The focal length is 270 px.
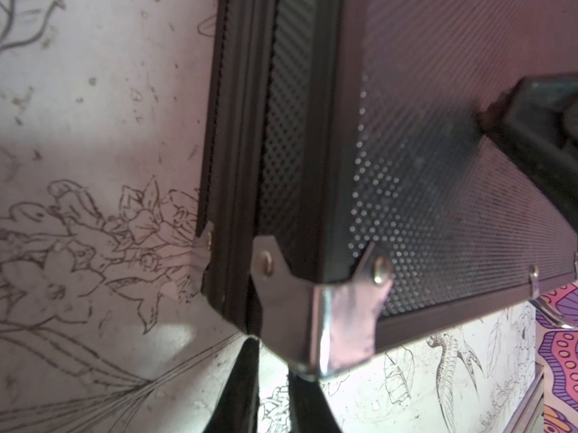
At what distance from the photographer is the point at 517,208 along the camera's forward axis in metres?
0.12

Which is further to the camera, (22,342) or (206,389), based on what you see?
(206,389)

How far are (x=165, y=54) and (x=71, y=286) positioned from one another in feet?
0.24

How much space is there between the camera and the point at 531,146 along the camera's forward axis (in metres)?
0.08

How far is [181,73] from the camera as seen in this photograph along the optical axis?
0.287 ft

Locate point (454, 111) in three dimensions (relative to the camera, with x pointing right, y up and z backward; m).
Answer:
(0.046, 0.028, -0.077)

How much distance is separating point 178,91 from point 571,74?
11.6 cm

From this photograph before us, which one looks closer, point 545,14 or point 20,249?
point 20,249

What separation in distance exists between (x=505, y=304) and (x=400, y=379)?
105mm

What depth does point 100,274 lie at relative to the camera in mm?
77

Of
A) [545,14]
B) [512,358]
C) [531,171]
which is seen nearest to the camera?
[531,171]

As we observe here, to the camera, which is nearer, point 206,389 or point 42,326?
point 42,326

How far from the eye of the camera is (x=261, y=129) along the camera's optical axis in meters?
0.06

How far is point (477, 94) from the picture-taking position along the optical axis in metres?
0.09

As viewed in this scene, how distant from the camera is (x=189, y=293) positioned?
3.69 inches

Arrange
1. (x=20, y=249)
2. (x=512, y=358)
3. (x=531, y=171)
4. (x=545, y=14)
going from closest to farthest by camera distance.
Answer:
(x=20, y=249) < (x=531, y=171) < (x=545, y=14) < (x=512, y=358)

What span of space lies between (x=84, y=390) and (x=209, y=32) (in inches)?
4.51

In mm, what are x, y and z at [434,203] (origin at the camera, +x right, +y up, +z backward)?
(37, 3, -71)

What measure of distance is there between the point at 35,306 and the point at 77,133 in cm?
4.5

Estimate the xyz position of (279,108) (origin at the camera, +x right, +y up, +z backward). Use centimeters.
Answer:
(-0.2, 2.3, -5.8)

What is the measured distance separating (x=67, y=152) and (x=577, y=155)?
0.14 metres

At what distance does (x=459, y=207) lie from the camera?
8.0 cm

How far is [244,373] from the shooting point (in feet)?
0.26
